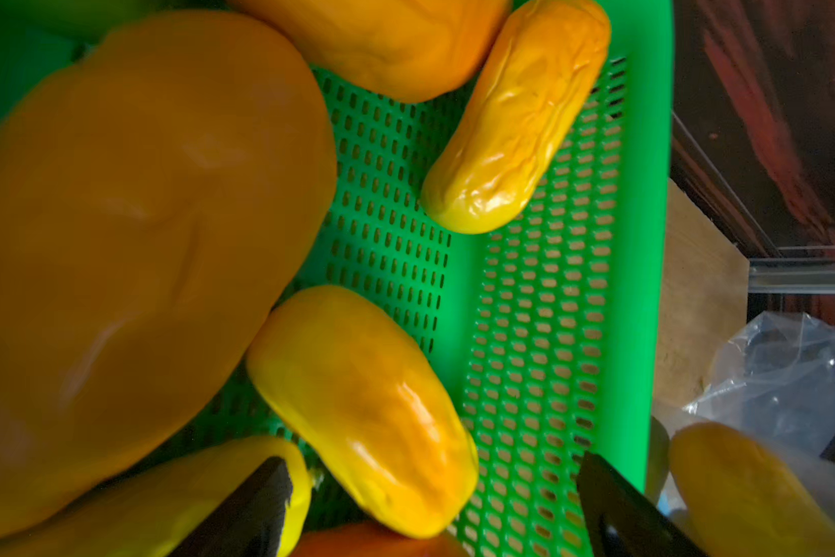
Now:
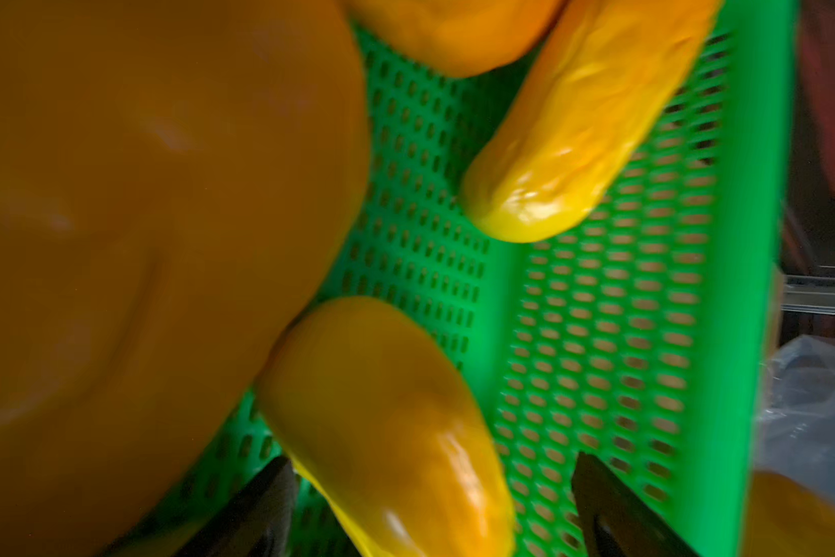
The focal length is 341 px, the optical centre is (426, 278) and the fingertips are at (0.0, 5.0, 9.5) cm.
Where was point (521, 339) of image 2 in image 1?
[482, 316]
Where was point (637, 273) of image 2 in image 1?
[568, 253]
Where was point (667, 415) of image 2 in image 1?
[590, 379]
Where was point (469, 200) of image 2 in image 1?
[428, 201]
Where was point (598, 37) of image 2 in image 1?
[515, 67]
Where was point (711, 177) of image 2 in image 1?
[620, 168]
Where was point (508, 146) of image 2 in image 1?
[455, 155]
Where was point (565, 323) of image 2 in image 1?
[515, 299]
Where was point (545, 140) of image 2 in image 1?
[482, 148]
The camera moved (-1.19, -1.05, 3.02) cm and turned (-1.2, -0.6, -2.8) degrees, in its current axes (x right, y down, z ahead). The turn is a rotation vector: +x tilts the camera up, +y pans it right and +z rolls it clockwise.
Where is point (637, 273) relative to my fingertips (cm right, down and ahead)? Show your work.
In image 1: (568, 253)
Lens distortion: small
With the camera's turn undone = (568, 253) rotated by (1.2, 0.6, 2.8) degrees = (574, 253)
Parallax in x = 574 − 637 = -63 px
Pixels from centre = 574 − 426 = 148 px
Depth = (focal length × move right − pixels from centre × move ahead) / parallax = (341 × (-1.19) − 148 × 3.02) / (-63) = (-405.79 − 446.96) / (-63) = -852.75 / (-63) = 13.5 cm
Right of the camera = (x − centre x) × depth / focal length = (637 − 426) × 13.5 / 341 = 8.4 cm
Down from the camera = (y − centre y) × depth / focal length = (273 − 278) × 13.5 / 341 = -0.2 cm
Offset = (right, down, depth) − fingertips = (8.4, -0.2, 13.5) − (0.0, 5.0, 9.5) = (8.4, -5.2, 4.0) cm
Would closing now pinch that exact spot? no
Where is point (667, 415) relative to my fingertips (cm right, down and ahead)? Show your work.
In image 1: (590, 379)
Lens distortion: small
With the camera's turn undone = (590, 379) rotated by (1.2, 0.6, 2.8) degrees = (588, 380)
Parallax in x = 588 − 667 = -79 px
Pixels from centre = 588 − 426 = 162 px
Depth = (focal length × move right − pixels from centre × move ahead) / parallax = (341 × (-1.19) − 162 × 3.02) / (-79) = (-405.79 − 489.24) / (-79) = -895.03 / (-79) = 11.3 cm
Right of the camera ≈ 8.0 cm
Down from the camera ≈ 4.2 cm
Offset = (right, down, depth) − fingertips = (8.0, 4.2, 11.3) − (0.0, 5.0, 9.5) = (8.0, -0.8, 1.8) cm
Would closing now pinch that exact spot? no
